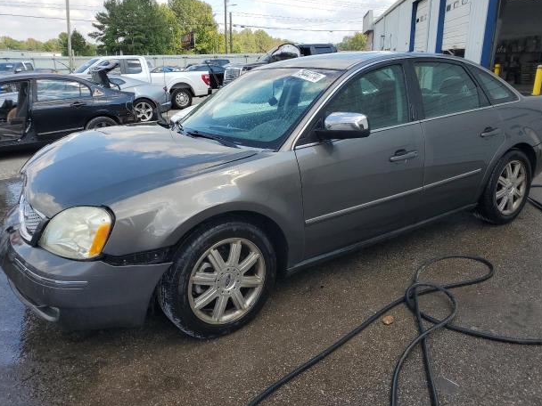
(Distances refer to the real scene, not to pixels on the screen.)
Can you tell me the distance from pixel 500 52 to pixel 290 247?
2402cm

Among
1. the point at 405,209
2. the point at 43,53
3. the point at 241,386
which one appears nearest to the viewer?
the point at 241,386

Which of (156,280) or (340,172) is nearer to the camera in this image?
(156,280)

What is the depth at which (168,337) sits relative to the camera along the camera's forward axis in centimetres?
263

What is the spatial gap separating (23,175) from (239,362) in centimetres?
186

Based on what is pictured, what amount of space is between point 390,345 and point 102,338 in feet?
5.45

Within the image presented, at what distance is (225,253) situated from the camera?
2.54 meters

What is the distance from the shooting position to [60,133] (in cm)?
766

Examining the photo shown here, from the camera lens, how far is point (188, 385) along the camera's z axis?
2245mm

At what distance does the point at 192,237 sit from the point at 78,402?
944mm

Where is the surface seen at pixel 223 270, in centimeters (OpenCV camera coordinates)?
(-27, 38, 252)

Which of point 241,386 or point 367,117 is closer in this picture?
point 241,386

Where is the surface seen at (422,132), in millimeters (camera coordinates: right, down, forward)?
(1112, -518, 3263)

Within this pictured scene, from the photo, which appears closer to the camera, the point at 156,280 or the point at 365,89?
the point at 156,280

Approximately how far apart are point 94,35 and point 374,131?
79.5 meters

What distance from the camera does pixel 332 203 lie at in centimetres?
286

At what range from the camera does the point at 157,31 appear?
69789 millimetres

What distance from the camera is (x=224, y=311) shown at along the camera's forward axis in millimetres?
2587

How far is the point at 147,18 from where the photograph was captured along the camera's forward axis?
68.7 metres

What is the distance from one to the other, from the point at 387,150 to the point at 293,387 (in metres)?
1.69

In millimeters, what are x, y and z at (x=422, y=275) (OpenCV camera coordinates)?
(1110, 533, 3279)

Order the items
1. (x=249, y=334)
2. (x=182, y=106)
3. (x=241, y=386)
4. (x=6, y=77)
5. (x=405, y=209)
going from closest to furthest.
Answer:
(x=241, y=386) < (x=249, y=334) < (x=405, y=209) < (x=6, y=77) < (x=182, y=106)

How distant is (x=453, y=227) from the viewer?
417cm
